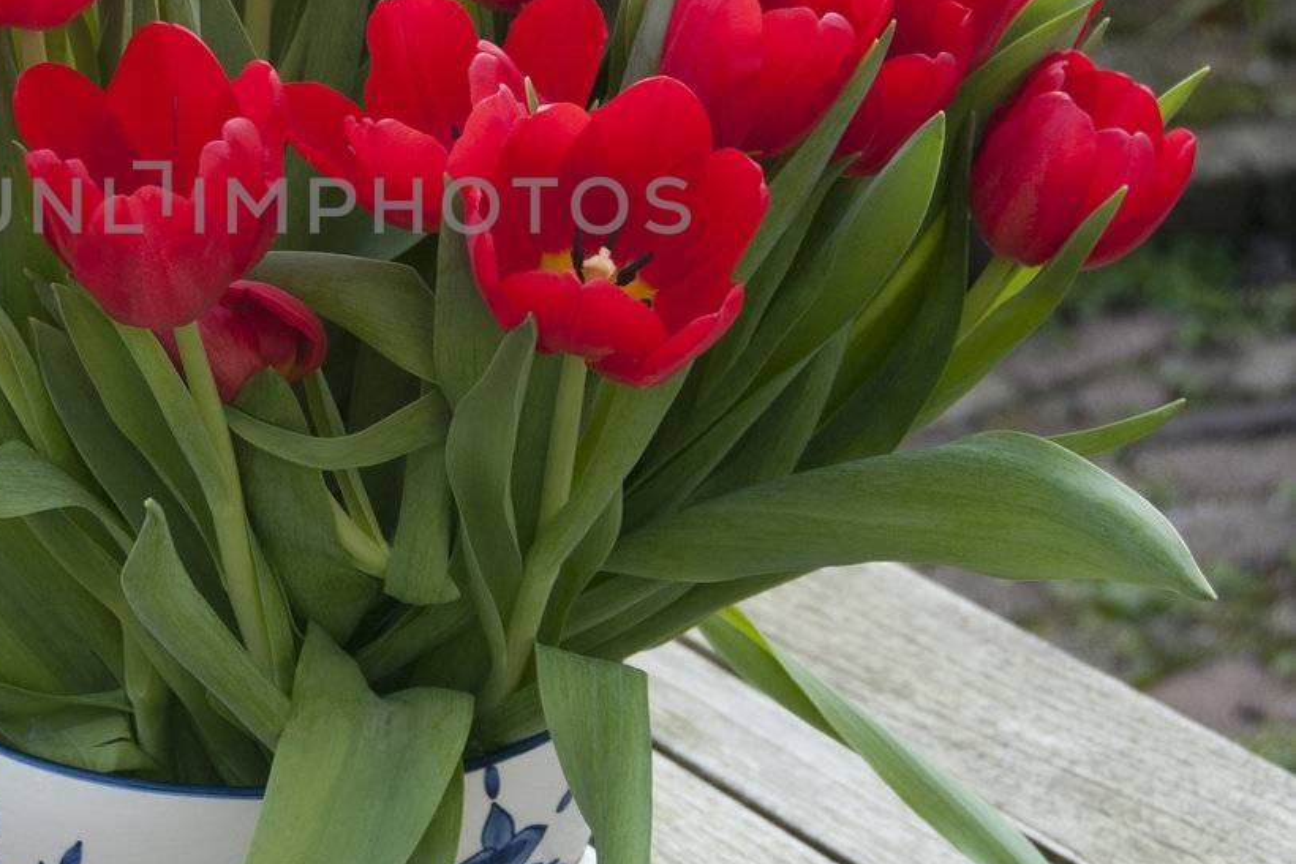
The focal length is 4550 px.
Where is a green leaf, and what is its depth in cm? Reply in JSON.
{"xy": [930, 522], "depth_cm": 119.7}
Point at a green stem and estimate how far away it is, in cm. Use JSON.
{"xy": [233, 514], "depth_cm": 119.7}
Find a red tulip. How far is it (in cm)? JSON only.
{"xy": [609, 223], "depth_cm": 112.0}
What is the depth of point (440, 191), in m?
1.110
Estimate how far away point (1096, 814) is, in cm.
152.9
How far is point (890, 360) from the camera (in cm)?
128.6
